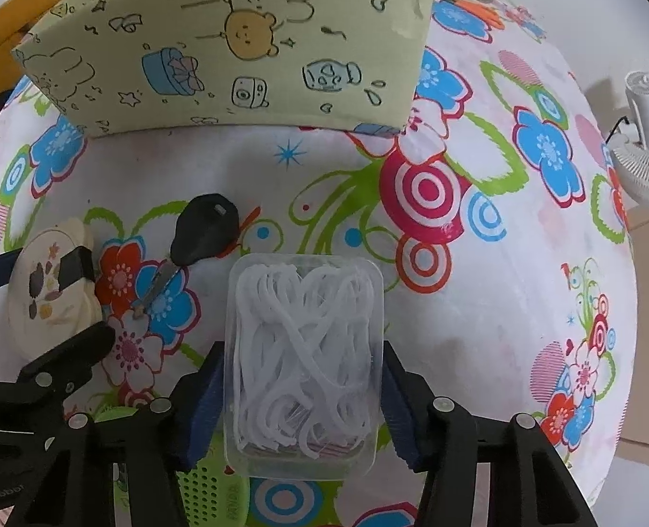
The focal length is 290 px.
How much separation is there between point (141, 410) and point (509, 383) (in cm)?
16.6

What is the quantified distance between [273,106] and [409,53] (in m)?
0.067

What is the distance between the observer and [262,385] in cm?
10.0

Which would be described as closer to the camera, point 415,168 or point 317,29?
point 317,29

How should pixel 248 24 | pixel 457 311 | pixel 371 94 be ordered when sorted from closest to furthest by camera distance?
pixel 248 24, pixel 371 94, pixel 457 311

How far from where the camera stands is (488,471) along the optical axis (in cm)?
11.5

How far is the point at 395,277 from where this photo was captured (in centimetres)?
13.4

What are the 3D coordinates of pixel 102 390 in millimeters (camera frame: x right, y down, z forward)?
(-116, 67, 112)

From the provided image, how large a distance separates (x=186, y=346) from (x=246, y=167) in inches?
3.68

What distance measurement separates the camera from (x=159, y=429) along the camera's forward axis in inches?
2.35

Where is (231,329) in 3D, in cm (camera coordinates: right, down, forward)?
(-3.5, 2.5, 10.7)

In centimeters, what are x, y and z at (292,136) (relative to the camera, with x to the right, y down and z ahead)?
(-1.6, -6.8, 14.6)

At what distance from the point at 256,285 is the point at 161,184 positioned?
0.276 ft

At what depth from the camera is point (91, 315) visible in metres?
0.099

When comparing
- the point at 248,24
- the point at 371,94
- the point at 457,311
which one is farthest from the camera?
the point at 457,311

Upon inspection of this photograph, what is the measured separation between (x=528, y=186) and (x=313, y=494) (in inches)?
8.44

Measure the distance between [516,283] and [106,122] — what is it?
254 millimetres

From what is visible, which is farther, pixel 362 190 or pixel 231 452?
pixel 362 190

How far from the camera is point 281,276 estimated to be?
11.2cm

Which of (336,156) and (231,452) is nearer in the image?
(231,452)

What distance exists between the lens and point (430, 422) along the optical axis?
0.071 meters

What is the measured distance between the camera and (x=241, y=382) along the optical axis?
100 millimetres

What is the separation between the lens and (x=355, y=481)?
4.40 inches
